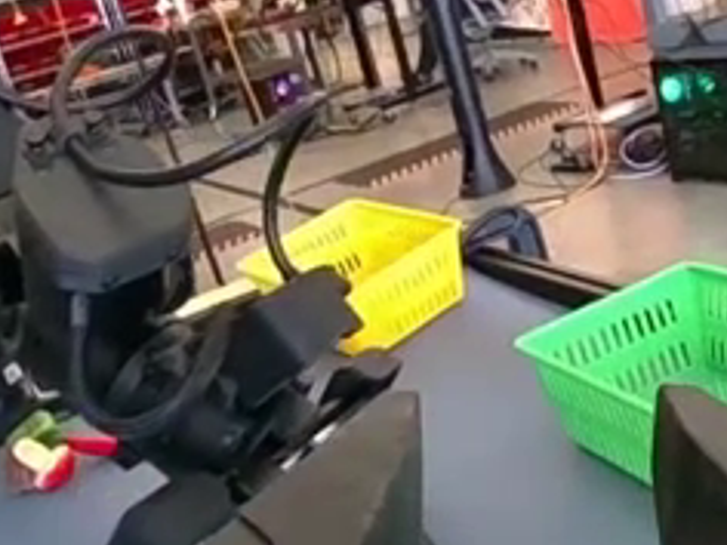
> Which is nearer to us in this shot, the spot at [482, 448] or the spot at [586, 207]?
spot at [482, 448]
> Quick check: how far is the spot at [583, 417] from the spot at [192, 460] in metres? Roughly is fine.
0.18
> Estimate the distance that separates the spot at [694, 300] and the spot at [586, 207]. Give it in metres. Roughly is fine.
3.14
> Along the viewing direction, how far away is the spot at [583, 417] in metres? Roughly is fine.
0.46
> distance from camera to the spot at [192, 460] in metres? Roughly is fine.
0.41
> How far do you reckon the spot at [636, 195] is from the spot at [482, 448] in metres? Roughly is fine.
3.17
> The spot at [694, 300] is how far from the camera in metres? Roughly is fine.
0.51
